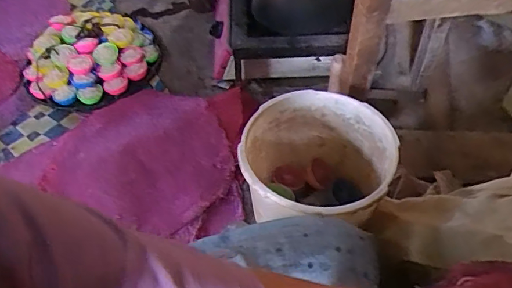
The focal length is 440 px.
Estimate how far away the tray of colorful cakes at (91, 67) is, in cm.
109.9
